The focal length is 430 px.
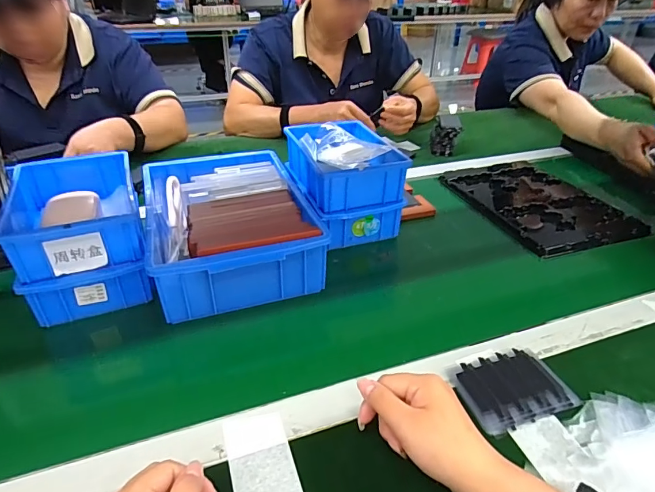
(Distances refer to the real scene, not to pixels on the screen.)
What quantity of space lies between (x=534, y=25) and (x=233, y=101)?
80.6cm

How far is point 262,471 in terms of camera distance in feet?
1.15

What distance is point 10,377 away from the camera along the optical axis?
781 mm

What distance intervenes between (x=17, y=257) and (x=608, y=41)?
156.5 centimetres

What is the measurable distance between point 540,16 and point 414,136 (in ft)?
1.60

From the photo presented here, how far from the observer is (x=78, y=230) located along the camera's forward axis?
1.472 ft

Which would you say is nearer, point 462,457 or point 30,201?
point 462,457

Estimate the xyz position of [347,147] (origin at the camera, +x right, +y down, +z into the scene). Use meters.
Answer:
(0.031, -0.152, 0.668)

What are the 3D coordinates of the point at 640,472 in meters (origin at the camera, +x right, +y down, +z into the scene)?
(0.253, 0.183, 0.350)

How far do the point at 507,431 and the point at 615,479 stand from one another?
0.271ft

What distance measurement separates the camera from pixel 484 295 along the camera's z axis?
66.3 centimetres

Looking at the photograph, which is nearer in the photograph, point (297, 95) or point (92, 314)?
point (92, 314)

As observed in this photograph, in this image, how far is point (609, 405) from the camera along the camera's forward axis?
40.0 centimetres

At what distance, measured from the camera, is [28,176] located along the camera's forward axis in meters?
0.56

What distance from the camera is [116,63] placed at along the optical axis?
3.121 ft

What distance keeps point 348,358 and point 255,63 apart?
741 millimetres

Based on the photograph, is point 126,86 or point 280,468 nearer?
point 280,468

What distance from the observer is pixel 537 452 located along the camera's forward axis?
366 millimetres

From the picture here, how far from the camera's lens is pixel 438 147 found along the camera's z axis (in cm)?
93.4

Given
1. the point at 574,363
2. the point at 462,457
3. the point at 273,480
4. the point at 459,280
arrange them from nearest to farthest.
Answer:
the point at 462,457 < the point at 273,480 < the point at 574,363 < the point at 459,280

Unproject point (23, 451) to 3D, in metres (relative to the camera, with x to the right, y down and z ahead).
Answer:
(-0.564, 0.382, 0.803)

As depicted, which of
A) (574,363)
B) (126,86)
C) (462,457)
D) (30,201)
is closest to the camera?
(462,457)

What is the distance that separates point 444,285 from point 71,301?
500 mm
